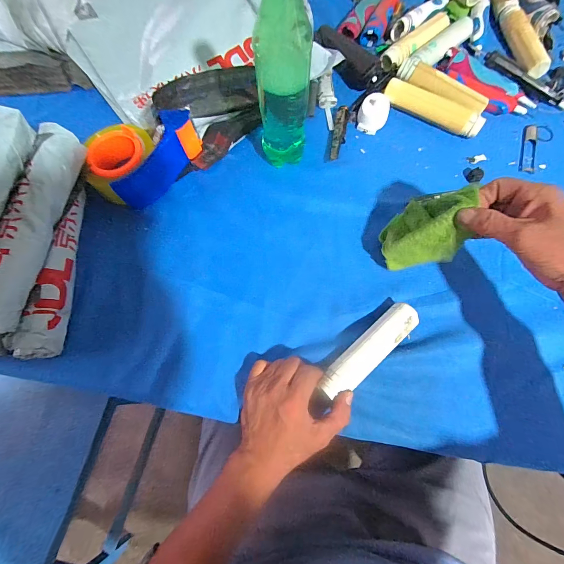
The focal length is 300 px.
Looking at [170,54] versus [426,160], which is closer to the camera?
[426,160]

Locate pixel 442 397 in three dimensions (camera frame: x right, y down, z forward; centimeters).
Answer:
(19.0, 13.7, 35.1)

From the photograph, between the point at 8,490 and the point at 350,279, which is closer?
the point at 350,279

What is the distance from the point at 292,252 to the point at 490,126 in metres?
0.369

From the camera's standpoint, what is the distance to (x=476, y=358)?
0.353 m

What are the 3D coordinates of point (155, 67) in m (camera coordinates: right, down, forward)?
(-0.209, -0.353, 0.489)

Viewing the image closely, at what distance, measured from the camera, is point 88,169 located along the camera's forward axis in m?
0.396

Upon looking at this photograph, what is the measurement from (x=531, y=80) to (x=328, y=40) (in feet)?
1.086

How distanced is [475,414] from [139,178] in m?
0.515

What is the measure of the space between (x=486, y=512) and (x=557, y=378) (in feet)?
0.694

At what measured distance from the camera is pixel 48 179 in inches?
13.92

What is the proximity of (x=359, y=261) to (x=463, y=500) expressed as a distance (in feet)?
1.139

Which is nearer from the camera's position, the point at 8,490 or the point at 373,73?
the point at 373,73

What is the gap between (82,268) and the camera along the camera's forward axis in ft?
1.286

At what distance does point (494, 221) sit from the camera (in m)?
0.277

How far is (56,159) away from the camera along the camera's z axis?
1.198ft

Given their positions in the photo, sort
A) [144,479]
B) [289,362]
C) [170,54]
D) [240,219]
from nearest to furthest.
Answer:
[289,362] < [240,219] < [170,54] < [144,479]

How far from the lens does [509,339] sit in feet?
1.192

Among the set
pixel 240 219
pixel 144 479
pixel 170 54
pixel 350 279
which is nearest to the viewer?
pixel 350 279

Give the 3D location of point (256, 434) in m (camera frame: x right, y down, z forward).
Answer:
(-0.026, 0.160, 0.310)

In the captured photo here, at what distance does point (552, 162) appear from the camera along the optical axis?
0.441 meters

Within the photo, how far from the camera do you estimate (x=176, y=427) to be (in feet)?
2.980

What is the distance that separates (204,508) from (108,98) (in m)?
0.584
